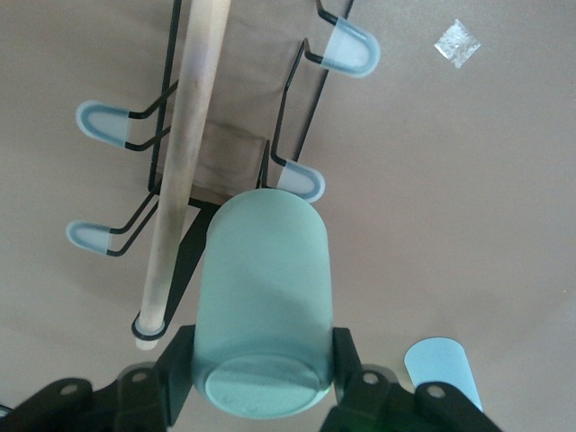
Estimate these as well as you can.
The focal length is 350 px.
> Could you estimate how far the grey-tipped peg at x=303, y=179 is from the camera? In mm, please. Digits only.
180
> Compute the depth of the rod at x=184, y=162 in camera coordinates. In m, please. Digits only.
0.153
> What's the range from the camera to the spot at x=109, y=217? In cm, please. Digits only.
36.9
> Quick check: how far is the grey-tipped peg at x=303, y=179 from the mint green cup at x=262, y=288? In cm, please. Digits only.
6.8
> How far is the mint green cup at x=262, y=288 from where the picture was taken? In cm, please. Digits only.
13.5
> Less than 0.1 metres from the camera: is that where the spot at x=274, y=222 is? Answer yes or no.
No.
